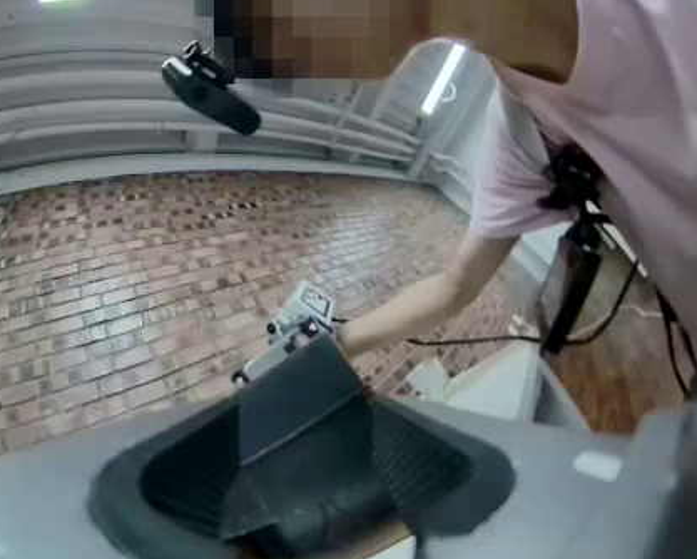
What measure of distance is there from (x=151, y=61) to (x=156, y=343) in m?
1.948

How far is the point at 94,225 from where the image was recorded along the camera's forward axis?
28.71 inches

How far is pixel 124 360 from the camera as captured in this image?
525mm

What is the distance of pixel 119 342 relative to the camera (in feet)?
1.789

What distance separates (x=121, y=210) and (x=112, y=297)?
1.808 ft

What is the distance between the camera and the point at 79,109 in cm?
70.2

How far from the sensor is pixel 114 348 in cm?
52.5

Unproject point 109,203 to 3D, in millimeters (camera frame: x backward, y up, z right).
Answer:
(-847, 385, -1138)

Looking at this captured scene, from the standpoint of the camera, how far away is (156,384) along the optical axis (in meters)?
0.543

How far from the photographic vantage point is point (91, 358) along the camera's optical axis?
1.518ft

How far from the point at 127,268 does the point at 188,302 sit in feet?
0.937

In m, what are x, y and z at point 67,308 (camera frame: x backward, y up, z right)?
(-0.489, -0.100, -0.878)

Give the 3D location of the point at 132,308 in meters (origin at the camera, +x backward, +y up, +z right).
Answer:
(-0.636, -0.102, -0.704)

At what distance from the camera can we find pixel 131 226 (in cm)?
83.7

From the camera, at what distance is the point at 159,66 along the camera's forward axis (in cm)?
113.0
